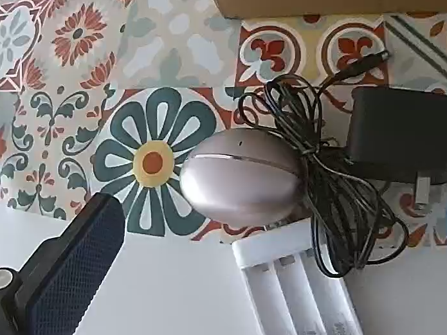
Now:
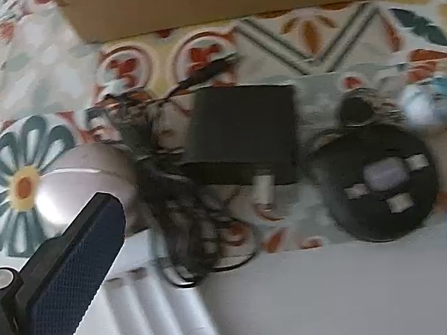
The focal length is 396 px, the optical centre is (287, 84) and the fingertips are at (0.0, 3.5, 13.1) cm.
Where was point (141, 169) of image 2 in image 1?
[306, 162]
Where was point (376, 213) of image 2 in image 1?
out of view
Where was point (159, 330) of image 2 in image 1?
[301, 315]
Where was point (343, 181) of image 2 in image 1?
out of view
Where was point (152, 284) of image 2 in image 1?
[299, 271]
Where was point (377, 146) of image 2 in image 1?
out of view
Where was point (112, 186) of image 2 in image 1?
[276, 177]
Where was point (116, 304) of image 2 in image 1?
[257, 288]
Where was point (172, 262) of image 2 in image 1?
[327, 252]
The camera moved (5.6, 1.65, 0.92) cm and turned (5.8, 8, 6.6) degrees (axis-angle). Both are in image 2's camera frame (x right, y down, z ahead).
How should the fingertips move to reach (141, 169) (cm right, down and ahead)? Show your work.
In image 1: (306, 162)
Lens distortion: too large to triangulate
Depth ≈ 17.2 cm
Right of the camera ≈ -6.8 cm
Down from the camera ≈ 4.0 cm
From the fingertips = (right, down, depth) - fingertips = (-6.8, 4.0, 17.2) - (0.0, 3.5, 13.1) = (-6.8, 0.5, 4.1) cm
Between the fingers? no
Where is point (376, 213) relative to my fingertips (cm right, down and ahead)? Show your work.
In image 1: out of view, so can't triangulate
Depth ≈ 15.4 cm
Right of the camera ≈ 3.7 cm
Down from the camera ≈ 5.3 cm
From the fingertips = (right, down, depth) - fingertips = (3.7, 5.3, 15.4) - (0.0, 3.5, 13.1) = (3.7, 1.8, 2.3) cm
Between the fingers? no
